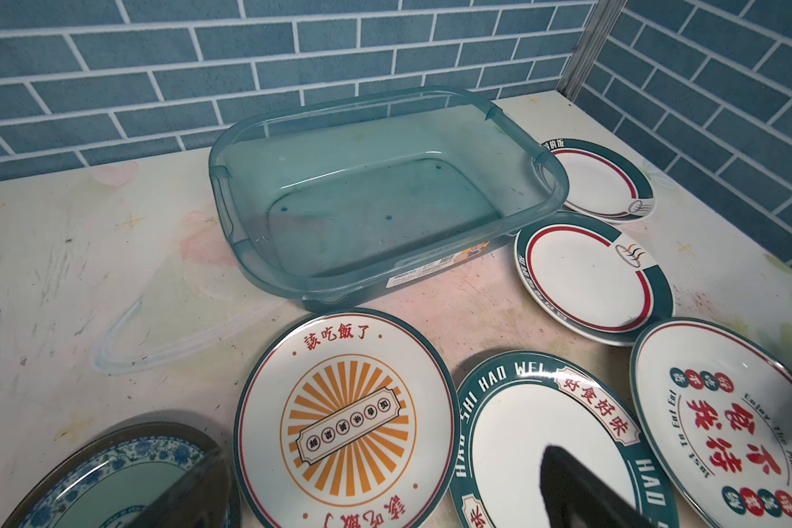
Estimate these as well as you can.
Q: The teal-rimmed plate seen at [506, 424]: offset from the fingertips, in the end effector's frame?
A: 10.9 centimeters to the right; 15.5 centimeters down; 13.5 centimeters forward
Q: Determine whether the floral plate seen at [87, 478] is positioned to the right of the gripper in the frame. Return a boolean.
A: false
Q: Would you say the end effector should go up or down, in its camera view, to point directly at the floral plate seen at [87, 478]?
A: down
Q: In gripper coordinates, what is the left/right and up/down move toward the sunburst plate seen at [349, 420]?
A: 3.0 centimeters to the left; 14.2 centimeters down
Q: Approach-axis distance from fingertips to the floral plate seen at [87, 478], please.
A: around 8.2 centimeters
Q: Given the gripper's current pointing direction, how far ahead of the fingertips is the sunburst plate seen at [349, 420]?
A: around 12.8 centimeters
